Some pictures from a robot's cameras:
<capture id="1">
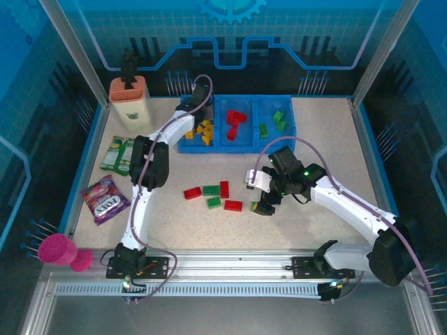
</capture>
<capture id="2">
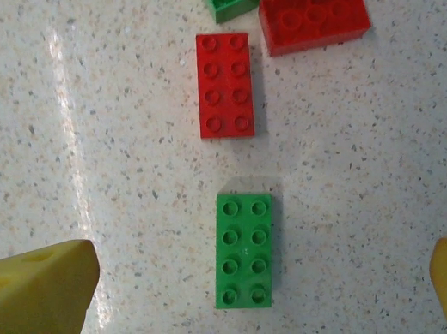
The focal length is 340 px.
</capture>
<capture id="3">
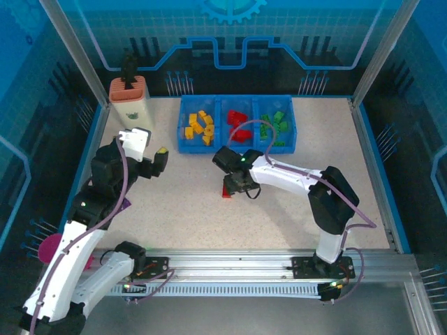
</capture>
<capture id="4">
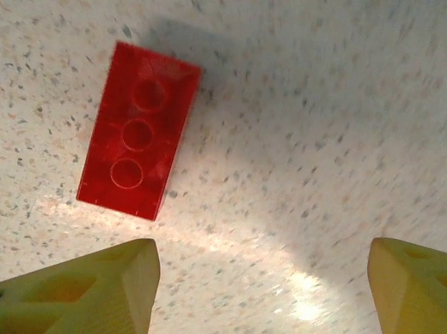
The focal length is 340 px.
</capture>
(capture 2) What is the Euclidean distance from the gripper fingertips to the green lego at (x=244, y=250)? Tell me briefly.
I'd put it at 0.103 m.

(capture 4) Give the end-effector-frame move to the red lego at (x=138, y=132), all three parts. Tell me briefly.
I'd say 0.047 m left, 0.016 m up and 0.046 m forward.

